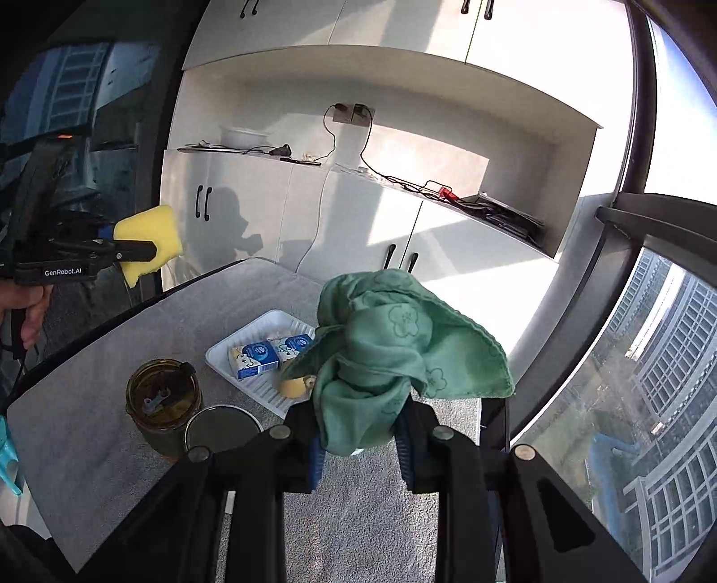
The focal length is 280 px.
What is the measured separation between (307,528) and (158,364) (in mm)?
248

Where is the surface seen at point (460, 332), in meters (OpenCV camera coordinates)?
(0.038, 0.008, 0.097)

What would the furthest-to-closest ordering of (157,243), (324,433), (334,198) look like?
(334,198) → (157,243) → (324,433)

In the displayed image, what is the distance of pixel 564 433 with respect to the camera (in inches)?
23.71

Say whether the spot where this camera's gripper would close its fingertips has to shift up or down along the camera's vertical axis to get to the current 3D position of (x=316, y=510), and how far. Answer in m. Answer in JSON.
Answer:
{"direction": "down", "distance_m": 0.198}

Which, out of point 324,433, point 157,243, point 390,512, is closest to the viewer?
point 324,433

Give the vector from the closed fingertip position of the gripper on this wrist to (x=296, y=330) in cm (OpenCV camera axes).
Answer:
(-12.2, 0.0, 38.5)

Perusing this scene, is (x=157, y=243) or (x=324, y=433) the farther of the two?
(x=157, y=243)

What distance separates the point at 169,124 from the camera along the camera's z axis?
79.3cm

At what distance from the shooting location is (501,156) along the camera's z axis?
80.8 cm

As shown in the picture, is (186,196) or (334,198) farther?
(186,196)

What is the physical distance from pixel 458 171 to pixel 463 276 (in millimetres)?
512

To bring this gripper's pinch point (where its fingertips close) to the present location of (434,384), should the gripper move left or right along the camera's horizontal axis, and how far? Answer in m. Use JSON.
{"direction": "right", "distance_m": 0.025}

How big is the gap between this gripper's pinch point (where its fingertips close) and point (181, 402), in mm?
213

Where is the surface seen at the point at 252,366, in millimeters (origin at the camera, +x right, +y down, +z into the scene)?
(-164, 83, 392)

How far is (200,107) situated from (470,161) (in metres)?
1.236

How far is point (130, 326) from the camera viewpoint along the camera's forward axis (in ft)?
1.293

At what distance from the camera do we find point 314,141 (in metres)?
1.028

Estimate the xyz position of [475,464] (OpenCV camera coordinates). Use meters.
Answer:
(0.032, 0.042, 0.062)

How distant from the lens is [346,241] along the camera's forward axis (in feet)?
2.419

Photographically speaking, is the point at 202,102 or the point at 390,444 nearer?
the point at 390,444

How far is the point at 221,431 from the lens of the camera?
201 mm

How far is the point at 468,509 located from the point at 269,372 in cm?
41.8

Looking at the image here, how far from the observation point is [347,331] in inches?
3.62

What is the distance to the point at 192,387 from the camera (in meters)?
0.238

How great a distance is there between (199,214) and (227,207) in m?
0.180

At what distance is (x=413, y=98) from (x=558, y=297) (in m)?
0.886
